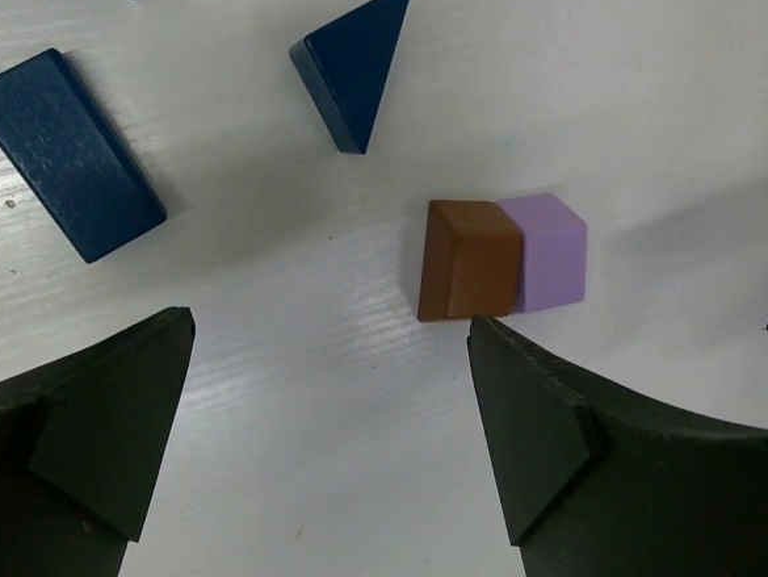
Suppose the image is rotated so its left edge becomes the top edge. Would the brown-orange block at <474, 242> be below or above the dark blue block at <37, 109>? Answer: Below.
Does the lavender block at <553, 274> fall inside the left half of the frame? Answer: No.
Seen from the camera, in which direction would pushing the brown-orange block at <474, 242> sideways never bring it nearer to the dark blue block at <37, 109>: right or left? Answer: Right.
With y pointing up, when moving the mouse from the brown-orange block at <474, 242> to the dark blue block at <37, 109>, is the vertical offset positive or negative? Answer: Positive.
